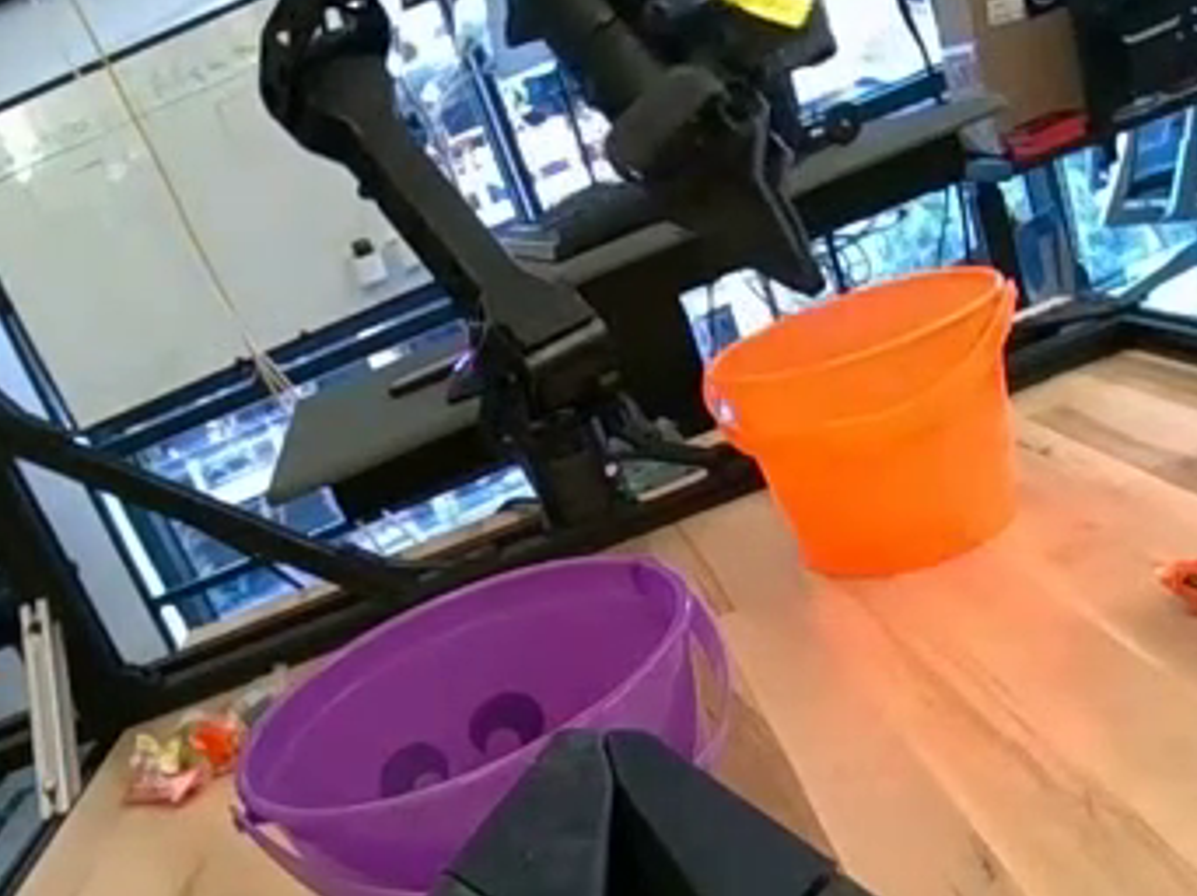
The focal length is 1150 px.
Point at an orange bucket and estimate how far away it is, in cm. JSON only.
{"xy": [876, 365], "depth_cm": 50.8}
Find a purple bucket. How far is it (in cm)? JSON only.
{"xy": [547, 652], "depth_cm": 41.0}
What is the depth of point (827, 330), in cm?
63.1
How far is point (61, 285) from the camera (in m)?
3.37
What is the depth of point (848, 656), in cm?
50.4
